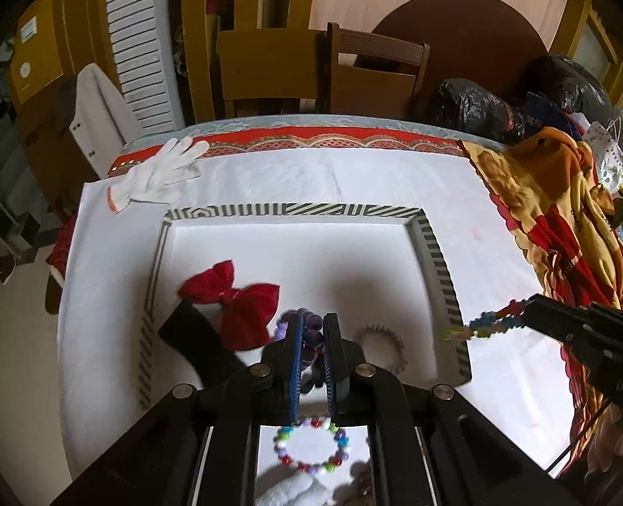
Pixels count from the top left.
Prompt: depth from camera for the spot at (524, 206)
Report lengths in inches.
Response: about 15.5in

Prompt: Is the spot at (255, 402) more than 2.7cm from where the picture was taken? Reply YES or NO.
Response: YES

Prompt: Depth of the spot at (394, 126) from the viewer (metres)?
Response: about 0.492m

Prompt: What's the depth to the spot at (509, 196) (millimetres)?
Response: about 402mm

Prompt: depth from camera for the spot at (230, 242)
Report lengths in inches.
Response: about 11.5in

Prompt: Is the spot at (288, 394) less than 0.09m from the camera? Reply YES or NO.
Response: YES

